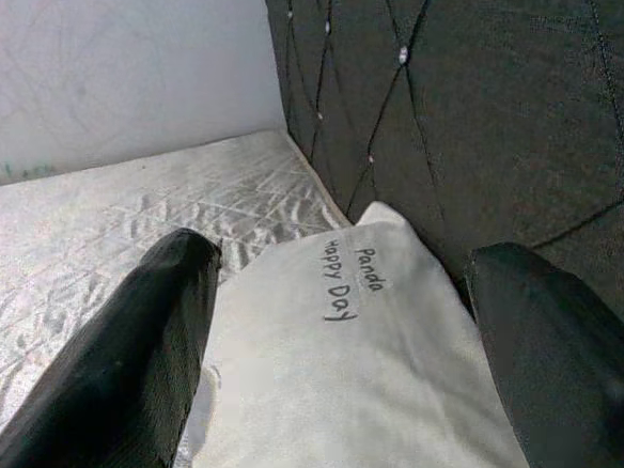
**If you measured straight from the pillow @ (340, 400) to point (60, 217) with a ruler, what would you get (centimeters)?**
93.9 centimeters

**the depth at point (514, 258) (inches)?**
3.5 inches

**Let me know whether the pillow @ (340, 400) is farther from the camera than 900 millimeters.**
no

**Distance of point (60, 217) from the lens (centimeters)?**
103.0 centimeters

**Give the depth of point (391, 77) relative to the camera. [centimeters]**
51.7 centimeters

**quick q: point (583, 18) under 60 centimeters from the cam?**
yes

